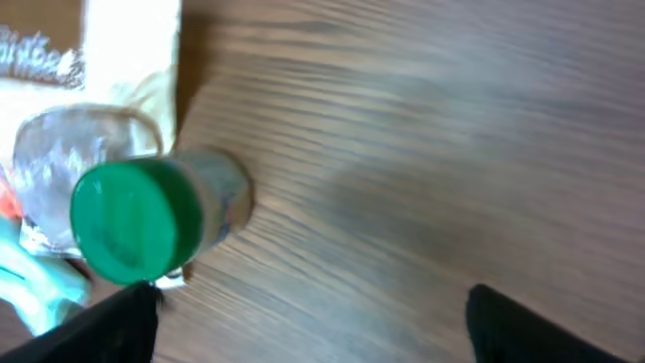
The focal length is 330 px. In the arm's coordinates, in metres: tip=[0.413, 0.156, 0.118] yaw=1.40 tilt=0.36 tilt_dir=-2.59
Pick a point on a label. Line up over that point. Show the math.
Label: at (41, 28)
Where the gripper would land: (366, 205)
Gap right in the image ≈ -0.171 m
Gap up in the image ≈ 0.101 m
Image right, in the arm's axes = (cos(yaw), sin(yaw)) = (cos(1.40), sin(1.40)) = (0.170, 0.985)
Image up, in the arm's axes = (-sin(yaw), cos(yaw)) = (-0.985, 0.170)
Move = gap right × image right + gap up × image up = -0.171 × (0.170, 0.985) + 0.101 × (-0.985, 0.170) = (-0.129, -0.151) m
Target = tip + move = (0.413, 0.156) + (-0.129, -0.151) = (0.284, 0.005) m
Length of the move = √((-0.129)² + (-0.151)²) = 0.199 m
Lined up before the move (within 0.02 m)? 0.199 ≥ 0.02, so no
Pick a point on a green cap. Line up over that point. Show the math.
Green cap: at (135, 211)
Where the gripper would land: (366, 205)
Gap right in the image ≈ -0.104 m
Gap up in the image ≈ 0.008 m
Image right, in the arm's axes = (cos(yaw), sin(yaw)) = (cos(1.40), sin(1.40)) = (0.170, 0.985)
Image up, in the arm's axes = (-sin(yaw), cos(yaw)) = (-0.985, 0.170)
Move = gap right × image right + gap up × image up = -0.104 × (0.170, 0.985) + 0.008 × (-0.985, 0.170) = (-0.026, -0.101) m
Target = tip + move = (0.413, 0.156) + (-0.026, -0.101) = (0.387, 0.055) m
Length of the move = √((-0.026)² + (-0.101)²) = 0.104 m
Lined up before the move (within 0.02 m)? 0.104 ≥ 0.02, so no
